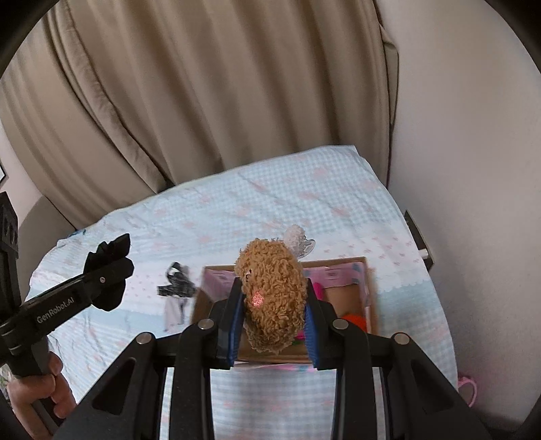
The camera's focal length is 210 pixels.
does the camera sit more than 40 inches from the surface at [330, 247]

no

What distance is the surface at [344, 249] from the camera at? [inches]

Around 18 inches.

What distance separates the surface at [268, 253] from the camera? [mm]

115 millimeters or so.

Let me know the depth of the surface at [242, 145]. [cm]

The surface at [242, 145] sits about 83 centimeters away.

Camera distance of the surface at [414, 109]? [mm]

Estimated at 459 millimeters.

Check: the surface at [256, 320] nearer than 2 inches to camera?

no

